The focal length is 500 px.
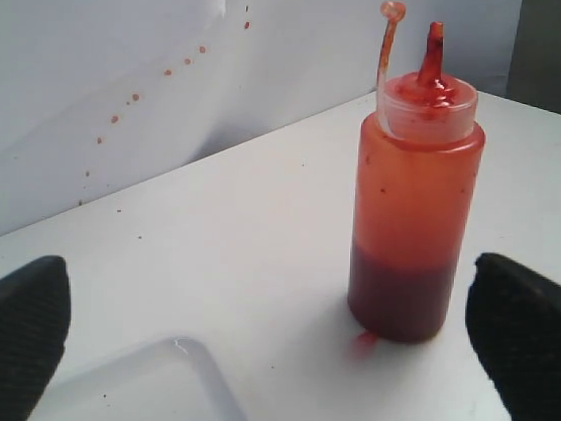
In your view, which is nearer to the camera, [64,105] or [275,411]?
[275,411]

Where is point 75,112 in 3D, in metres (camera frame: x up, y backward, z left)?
(0.085, -0.424, 0.178)

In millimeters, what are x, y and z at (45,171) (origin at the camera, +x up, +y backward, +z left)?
(35, -434, 207)

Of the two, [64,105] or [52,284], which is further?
[64,105]

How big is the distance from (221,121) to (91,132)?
0.15 metres

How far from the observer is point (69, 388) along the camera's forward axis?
31.2 cm

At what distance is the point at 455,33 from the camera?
74.2 cm

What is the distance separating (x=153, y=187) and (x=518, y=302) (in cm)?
44.2

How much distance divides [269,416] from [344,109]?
439mm

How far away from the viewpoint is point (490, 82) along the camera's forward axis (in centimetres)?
85.1

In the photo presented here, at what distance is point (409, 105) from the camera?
0.873 feet

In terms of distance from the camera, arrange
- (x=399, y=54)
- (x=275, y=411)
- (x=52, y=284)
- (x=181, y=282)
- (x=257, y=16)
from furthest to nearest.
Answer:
1. (x=399, y=54)
2. (x=257, y=16)
3. (x=181, y=282)
4. (x=275, y=411)
5. (x=52, y=284)

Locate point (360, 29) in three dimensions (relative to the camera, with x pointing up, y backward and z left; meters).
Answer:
(0.229, -0.620, -0.102)

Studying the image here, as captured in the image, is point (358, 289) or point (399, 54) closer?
point (358, 289)

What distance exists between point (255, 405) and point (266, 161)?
0.954 ft

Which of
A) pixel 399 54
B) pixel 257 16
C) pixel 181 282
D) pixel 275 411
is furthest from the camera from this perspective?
pixel 399 54

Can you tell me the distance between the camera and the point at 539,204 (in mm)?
471

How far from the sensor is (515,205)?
471mm

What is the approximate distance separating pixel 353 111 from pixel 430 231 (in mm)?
375

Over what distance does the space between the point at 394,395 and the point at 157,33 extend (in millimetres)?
346

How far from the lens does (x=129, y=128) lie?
46.9cm

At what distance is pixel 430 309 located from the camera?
1.080ft

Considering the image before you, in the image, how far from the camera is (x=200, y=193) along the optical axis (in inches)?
19.29
